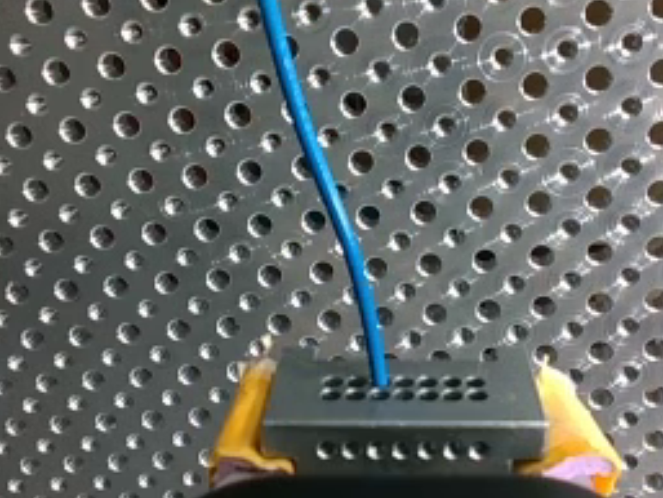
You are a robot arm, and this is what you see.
Which of the point at 352,24 and the grey connector at 403,408 is at the front, depth-wise?
the grey connector at 403,408
am i right that the point at 385,483 is further from camera than the point at 230,94
no
Estimate depth: the point at 150,256. Round it.
30 centimetres
Could you estimate how far the point at 91,393 is from the camera? Round it.
32 centimetres
What's the 3D distance the point at 150,256 to the grey connector at 403,408? Round it.
20 centimetres
Calculate the distance from the point at 230,94 to the point at 607,416. Round it.
18 centimetres
Looking at this photo, what's the depth of the point at 114,189? Round it.
29 centimetres
